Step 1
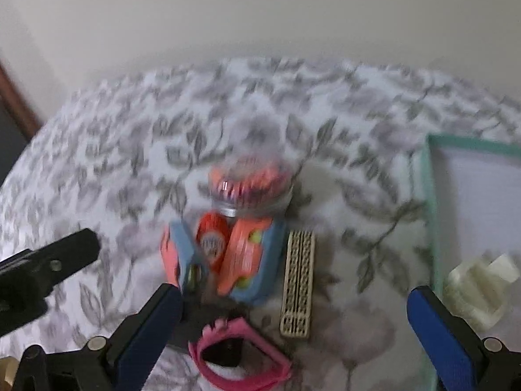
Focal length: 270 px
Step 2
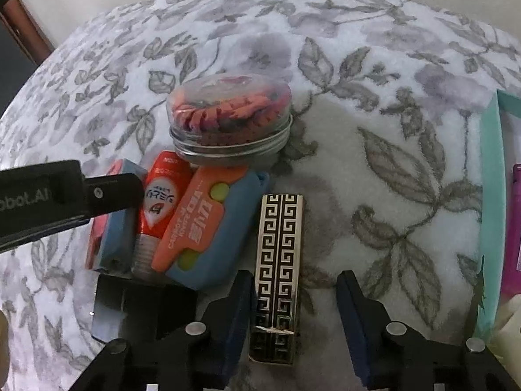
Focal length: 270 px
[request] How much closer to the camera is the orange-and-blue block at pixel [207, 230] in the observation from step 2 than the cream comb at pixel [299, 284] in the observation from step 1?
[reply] 63mm
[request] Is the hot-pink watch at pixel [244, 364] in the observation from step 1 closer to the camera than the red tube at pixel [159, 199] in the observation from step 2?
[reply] no
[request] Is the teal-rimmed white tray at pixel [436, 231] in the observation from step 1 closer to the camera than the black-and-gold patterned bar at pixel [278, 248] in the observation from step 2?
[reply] no
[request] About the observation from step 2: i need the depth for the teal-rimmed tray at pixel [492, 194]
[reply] 110mm
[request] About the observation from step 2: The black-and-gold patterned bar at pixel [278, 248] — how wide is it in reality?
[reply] 20mm
